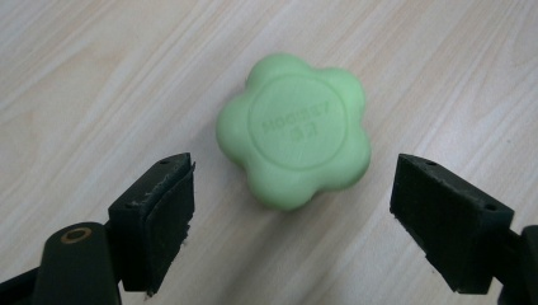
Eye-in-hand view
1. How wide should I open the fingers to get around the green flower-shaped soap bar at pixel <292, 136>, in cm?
6.0
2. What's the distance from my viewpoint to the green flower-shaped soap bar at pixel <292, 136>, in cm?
10.5
